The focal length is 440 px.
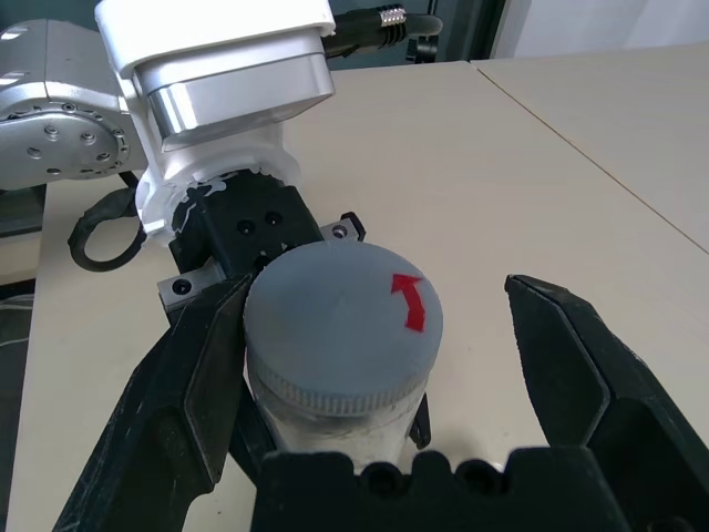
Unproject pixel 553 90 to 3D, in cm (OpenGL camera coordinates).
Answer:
(33.7, 28.8, -71.6)

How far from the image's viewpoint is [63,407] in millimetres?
285

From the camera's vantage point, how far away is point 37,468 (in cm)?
25.7

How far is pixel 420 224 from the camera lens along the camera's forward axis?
446 mm

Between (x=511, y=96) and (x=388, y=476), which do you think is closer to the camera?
(x=388, y=476)

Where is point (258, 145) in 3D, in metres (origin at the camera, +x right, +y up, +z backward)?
(-0.033, 0.044, -0.161)

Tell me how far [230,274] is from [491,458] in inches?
9.10

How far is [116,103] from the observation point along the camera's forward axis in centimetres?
18.6

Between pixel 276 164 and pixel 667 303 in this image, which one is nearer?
pixel 276 164

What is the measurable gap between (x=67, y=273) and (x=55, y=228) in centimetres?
6.4

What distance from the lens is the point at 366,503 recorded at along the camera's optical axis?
5.7 cm

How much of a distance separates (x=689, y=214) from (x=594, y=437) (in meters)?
0.54

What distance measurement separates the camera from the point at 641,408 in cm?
7.5

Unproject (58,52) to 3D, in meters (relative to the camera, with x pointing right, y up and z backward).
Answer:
(-0.121, 0.088, -0.180)

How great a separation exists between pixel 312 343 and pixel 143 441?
44 millimetres

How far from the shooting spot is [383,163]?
52.3 centimetres

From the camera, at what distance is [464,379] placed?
0.32 m

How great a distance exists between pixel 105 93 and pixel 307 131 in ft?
1.31

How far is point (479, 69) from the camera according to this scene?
0.76m

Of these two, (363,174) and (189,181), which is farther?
(363,174)

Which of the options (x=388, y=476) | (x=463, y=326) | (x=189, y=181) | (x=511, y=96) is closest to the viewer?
(x=388, y=476)

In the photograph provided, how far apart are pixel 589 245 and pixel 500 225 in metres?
0.09

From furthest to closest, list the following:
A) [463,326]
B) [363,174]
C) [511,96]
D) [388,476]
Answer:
1. [511,96]
2. [363,174]
3. [463,326]
4. [388,476]
